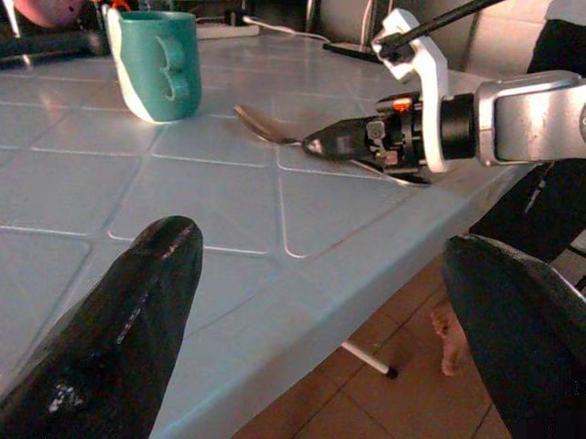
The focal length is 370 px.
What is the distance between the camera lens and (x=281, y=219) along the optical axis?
0.779ft

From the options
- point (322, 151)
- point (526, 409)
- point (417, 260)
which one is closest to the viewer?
point (526, 409)

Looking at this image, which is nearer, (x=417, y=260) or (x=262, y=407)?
(x=262, y=407)

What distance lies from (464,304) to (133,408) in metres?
0.075

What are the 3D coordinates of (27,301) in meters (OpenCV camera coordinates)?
(-0.126, 0.038, 0.172)

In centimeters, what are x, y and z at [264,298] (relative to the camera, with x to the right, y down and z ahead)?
(-1.6, 3.9, 18.3)

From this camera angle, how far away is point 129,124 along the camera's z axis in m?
0.354

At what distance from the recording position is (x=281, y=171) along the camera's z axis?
29.0cm

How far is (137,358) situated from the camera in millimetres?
64

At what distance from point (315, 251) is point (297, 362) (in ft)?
0.215

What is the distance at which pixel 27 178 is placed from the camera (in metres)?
0.264

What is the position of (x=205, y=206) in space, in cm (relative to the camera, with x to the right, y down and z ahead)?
(-6.0, -0.9, 24.4)

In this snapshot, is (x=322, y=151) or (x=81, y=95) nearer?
(x=322, y=151)

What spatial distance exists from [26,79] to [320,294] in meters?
0.506

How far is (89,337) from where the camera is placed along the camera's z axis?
58 mm

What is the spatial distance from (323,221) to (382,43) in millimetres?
128

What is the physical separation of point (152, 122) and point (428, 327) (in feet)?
3.073

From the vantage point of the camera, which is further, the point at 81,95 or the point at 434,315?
the point at 434,315

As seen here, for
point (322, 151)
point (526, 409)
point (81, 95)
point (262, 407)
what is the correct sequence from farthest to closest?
point (81, 95), point (322, 151), point (262, 407), point (526, 409)

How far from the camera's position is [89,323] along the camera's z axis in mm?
60

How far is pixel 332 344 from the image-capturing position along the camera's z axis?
0.622ft

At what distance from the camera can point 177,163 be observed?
0.293 meters

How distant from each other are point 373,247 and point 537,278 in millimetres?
151
